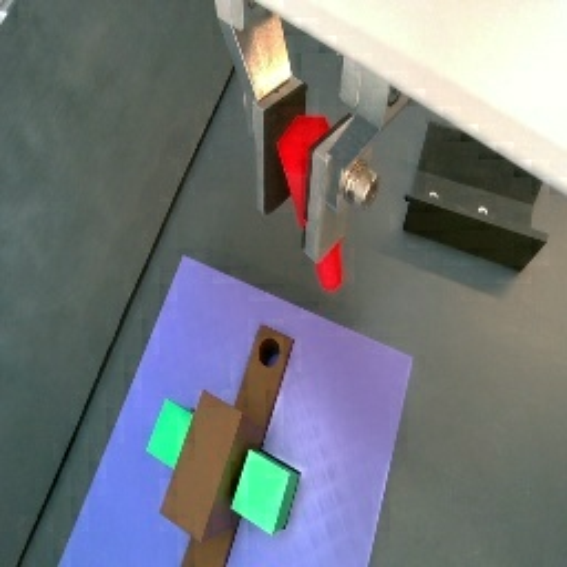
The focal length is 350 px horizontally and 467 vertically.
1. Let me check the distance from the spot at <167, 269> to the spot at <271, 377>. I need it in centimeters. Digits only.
19.1
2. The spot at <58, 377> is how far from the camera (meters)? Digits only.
0.360
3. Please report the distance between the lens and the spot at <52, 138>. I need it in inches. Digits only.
14.1
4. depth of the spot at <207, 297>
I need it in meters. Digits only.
0.335
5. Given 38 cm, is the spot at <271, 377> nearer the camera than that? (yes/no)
yes
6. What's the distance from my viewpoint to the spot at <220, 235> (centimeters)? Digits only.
41.7
